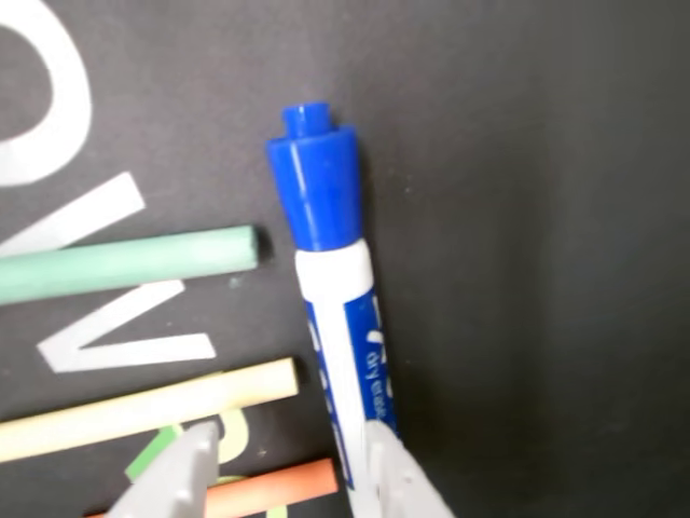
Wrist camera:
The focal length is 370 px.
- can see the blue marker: yes
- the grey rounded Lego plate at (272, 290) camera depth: not in frame
